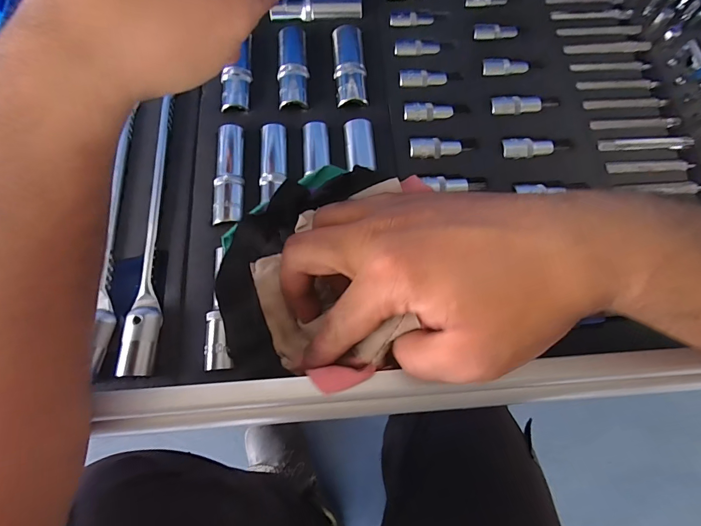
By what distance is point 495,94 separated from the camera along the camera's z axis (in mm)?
292

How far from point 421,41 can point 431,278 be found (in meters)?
0.249

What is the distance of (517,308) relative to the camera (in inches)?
5.62

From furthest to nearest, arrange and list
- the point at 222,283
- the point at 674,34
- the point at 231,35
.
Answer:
1. the point at 674,34
2. the point at 222,283
3. the point at 231,35

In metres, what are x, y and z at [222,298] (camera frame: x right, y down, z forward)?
(-0.075, 0.021, 0.220)

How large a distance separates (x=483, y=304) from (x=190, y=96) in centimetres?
26.9

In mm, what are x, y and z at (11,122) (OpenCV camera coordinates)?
(-114, -47, 126)

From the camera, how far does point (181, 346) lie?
227 mm

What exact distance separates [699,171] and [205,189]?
1.153 ft

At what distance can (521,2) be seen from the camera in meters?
0.331

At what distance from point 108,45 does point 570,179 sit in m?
0.278

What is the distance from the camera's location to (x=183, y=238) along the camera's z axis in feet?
0.819

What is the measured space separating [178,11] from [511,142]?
0.739 ft

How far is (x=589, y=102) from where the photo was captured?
0.291 metres

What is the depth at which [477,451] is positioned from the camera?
480 mm

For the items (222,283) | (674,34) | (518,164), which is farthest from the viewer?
(674,34)

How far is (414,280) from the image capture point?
0.151 metres

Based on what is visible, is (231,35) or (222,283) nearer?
(231,35)

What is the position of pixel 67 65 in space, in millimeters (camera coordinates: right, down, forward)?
(-100, -70, 133)

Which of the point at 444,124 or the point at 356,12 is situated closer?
the point at 444,124

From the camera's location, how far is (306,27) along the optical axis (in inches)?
12.44

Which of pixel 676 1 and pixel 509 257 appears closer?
pixel 509 257

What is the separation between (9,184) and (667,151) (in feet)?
1.276
